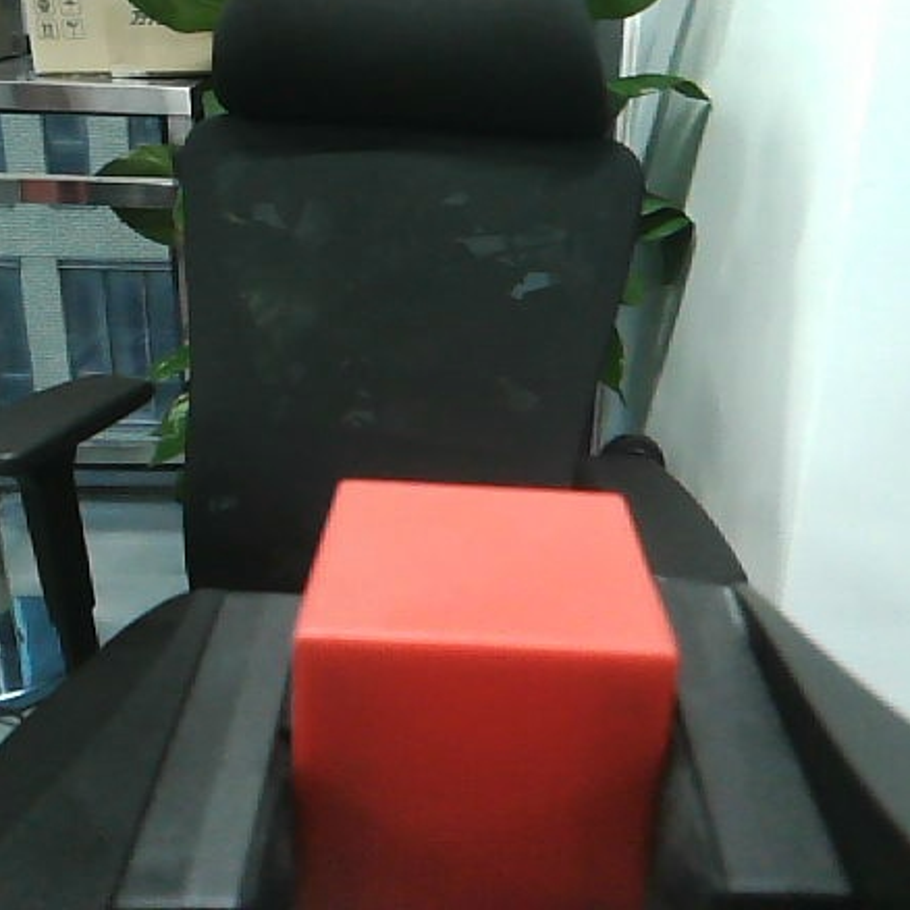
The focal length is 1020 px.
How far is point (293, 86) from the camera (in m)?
1.02
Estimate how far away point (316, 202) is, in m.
1.06
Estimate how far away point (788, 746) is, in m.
0.09
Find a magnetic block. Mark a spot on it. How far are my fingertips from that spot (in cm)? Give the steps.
Where the fingertips would meet: pixel (465, 631), depth ≈ 12.0 cm
Magnetic block: pixel (483, 688), depth ≈ 8.3 cm
Forward = object depth − fingertip depth = 8.3 − 12.0 = -3.7 cm
Right of the fingertips ≈ 0.1 cm
Down from the fingertips ≈ -0.5 cm
Total distance = √(forward² + right² + down²) = √((-3.7)² + 0.1² + (-0.5)²) = 3.7 cm
